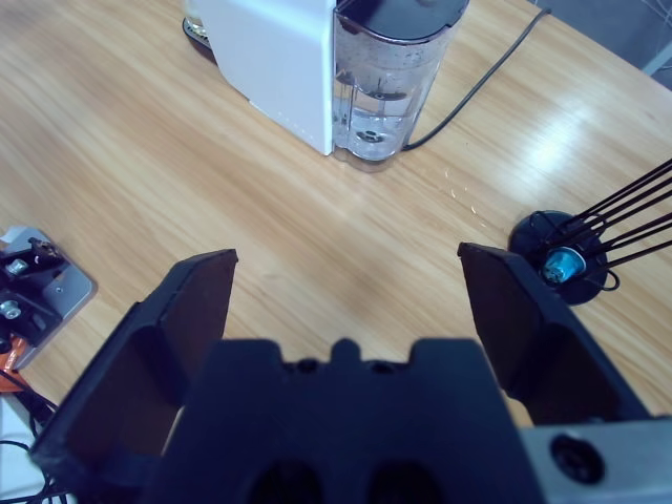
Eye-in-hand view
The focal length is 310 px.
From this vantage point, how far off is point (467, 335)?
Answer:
I'd estimate 32.4 cm.
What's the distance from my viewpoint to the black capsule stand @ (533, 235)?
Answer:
35.2 cm, roughly.
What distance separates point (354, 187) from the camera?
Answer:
That's 36.7 cm.
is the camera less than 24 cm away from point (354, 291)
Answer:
No
